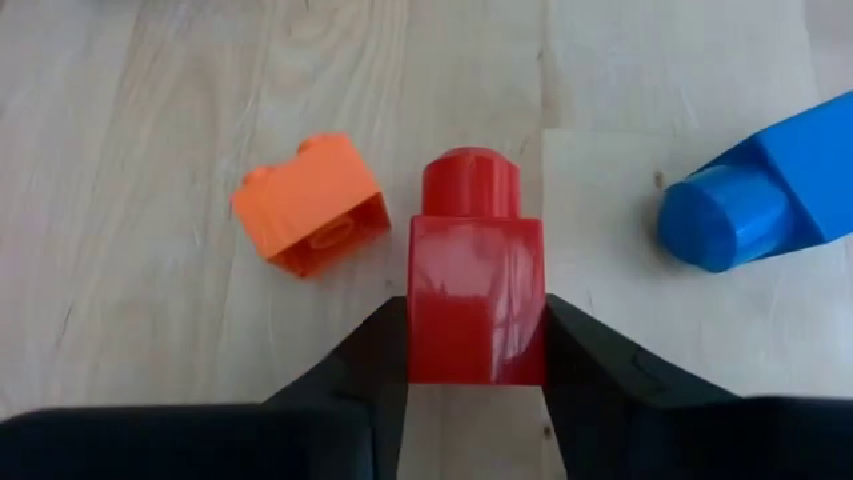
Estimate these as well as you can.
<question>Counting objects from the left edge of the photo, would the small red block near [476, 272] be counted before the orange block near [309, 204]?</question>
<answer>no</answer>
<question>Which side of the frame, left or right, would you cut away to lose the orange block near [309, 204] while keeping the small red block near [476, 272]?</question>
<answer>left</answer>
